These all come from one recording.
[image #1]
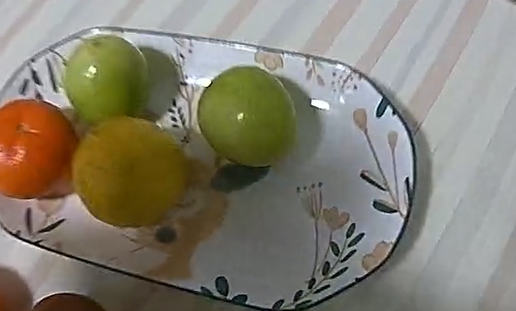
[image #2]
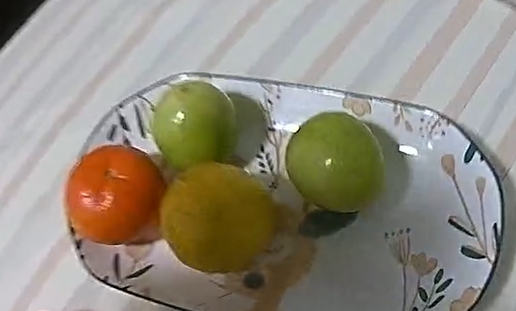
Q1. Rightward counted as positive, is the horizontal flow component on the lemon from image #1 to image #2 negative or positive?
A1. Positive.

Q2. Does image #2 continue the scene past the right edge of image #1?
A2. No.

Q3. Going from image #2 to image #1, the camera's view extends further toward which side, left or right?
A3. Right.

